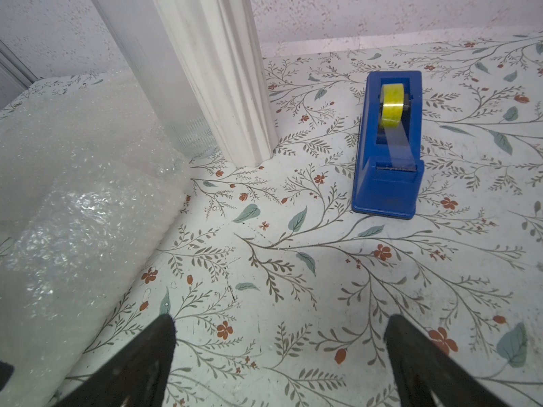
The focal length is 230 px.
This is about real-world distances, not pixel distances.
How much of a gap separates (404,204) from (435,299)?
0.080m

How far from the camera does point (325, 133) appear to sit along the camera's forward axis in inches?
12.55

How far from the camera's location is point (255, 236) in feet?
0.837

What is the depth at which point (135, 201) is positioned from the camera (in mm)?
228

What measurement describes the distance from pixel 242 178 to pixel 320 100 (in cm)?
17.8

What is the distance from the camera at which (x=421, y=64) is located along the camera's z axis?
36.2 centimetres

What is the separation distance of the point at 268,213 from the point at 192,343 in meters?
0.139

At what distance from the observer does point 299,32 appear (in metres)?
0.458

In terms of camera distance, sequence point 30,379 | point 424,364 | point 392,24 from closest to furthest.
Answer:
point 424,364, point 30,379, point 392,24

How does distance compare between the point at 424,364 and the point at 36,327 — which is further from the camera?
the point at 36,327

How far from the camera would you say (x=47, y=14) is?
1.674 ft

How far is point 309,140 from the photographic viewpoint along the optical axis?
0.319m

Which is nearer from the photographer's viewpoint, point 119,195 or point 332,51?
point 119,195

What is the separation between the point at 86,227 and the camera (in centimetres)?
21.3

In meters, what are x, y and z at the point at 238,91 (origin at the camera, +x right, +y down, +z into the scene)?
(-0.033, -0.103, 0.225)

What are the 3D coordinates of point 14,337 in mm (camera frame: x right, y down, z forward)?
(-195, 95, 184)

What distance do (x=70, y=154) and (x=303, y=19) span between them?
486 mm

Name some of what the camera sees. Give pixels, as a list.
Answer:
- blue tape dispenser (387, 147)
